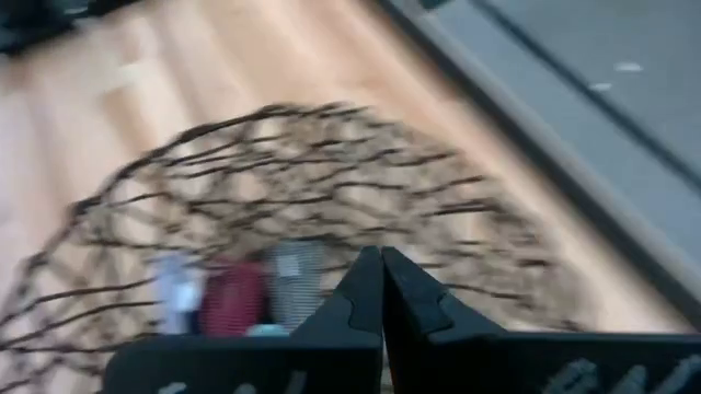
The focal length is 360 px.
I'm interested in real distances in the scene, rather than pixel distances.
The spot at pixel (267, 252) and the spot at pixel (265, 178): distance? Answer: 0.078 m
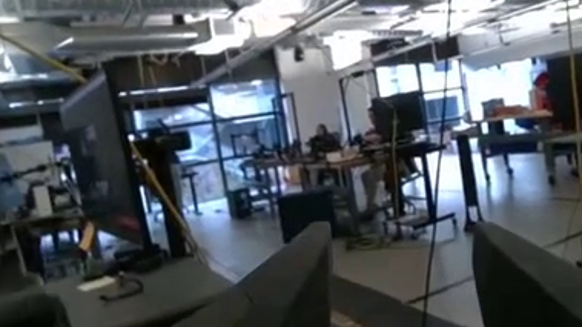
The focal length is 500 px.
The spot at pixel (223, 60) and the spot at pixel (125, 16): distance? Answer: 1.459 m
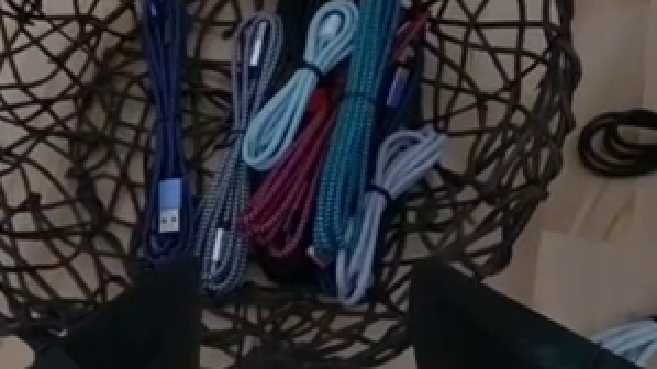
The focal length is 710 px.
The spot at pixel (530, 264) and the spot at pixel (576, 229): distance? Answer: 0.033 m
